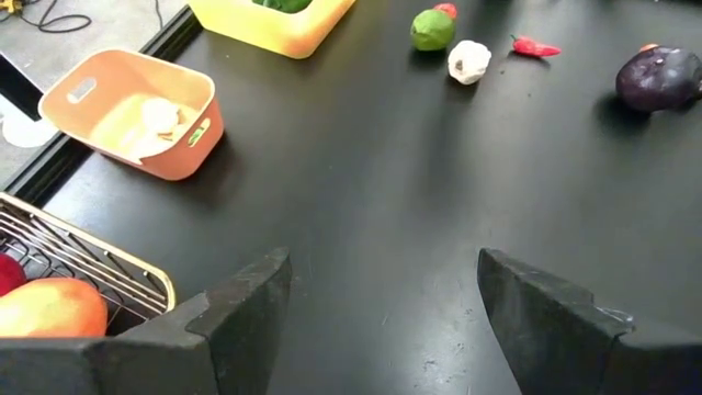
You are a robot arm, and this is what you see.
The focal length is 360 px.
After the red chilli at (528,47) and the purple eggplant trade places, the red chilli ends up on which side of where it started in the image, right or left? right
To set a block down between the red chilli and the purple eggplant in the image, which side of the purple eggplant should it go on, left or right? left
